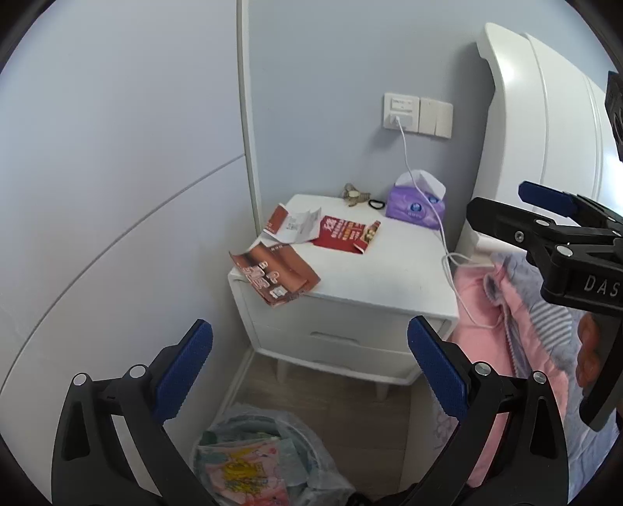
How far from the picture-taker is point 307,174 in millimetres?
574

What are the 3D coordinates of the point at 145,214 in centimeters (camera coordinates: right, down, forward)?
(-25.8, -6.6, 30.9)

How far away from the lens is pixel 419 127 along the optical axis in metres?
0.433

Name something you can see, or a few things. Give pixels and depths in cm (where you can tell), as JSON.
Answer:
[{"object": "lined bin", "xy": [257, 463]}, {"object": "brown wrapper", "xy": [272, 274], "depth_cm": 35.2}, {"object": "white cable", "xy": [444, 244]}, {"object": "white bench", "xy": [373, 273], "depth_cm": 35.4}, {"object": "red leaflet", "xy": [344, 233], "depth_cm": 44.1}, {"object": "purple tissue box", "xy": [414, 204], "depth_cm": 45.1}]

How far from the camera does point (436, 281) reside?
34.1cm

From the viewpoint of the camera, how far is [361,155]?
51.1 centimetres

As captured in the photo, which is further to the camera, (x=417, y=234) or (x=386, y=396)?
(x=386, y=396)

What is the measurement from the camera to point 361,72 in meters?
0.405

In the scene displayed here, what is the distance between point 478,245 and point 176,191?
58.3cm

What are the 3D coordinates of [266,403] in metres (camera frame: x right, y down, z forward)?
(-0.135, 0.464, 0.641)

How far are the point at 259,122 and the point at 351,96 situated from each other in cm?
23.6

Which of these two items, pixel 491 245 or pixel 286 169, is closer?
pixel 491 245

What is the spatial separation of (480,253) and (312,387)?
618 mm

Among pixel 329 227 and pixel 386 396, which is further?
pixel 386 396

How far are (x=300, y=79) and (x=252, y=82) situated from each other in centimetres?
12.4

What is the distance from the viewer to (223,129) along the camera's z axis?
17.41 inches

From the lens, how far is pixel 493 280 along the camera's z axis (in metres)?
0.328

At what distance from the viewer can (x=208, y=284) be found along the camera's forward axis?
49.0 centimetres
